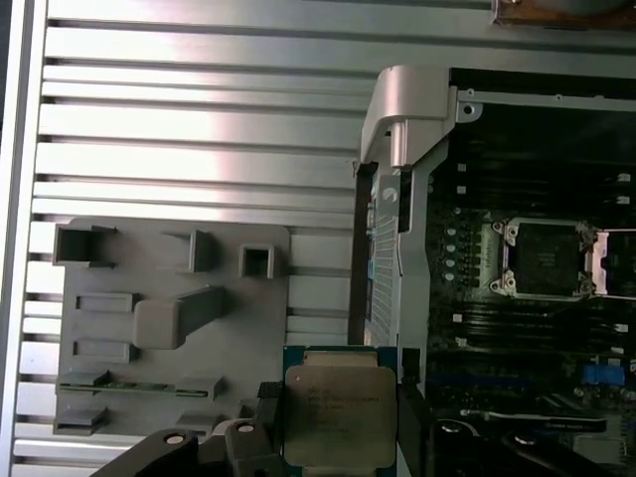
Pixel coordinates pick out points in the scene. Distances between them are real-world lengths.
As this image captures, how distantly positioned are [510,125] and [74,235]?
0.377m

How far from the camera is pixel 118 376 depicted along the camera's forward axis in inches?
14.91

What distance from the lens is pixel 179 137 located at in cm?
39.5

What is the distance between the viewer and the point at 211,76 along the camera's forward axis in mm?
397

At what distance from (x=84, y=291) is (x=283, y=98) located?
272 millimetres

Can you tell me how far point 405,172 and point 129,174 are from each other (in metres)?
0.289

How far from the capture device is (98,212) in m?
0.393

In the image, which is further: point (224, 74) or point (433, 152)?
point (224, 74)

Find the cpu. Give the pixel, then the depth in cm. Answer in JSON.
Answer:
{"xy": [338, 415], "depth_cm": 15.0}

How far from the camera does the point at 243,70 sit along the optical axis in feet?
1.304

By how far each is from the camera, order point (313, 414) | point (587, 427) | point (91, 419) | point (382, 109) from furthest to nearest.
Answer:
point (91, 419) → point (587, 427) → point (382, 109) → point (313, 414)

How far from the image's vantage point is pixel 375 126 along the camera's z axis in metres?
0.243

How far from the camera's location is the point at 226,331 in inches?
14.97

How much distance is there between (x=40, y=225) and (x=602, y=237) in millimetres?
538

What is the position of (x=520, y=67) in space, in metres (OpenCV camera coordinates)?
(0.207, -0.178, 0.395)

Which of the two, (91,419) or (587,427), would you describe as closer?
(587,427)

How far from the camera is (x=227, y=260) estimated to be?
383 millimetres

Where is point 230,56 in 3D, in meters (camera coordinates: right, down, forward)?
(-0.087, -0.189, 0.398)
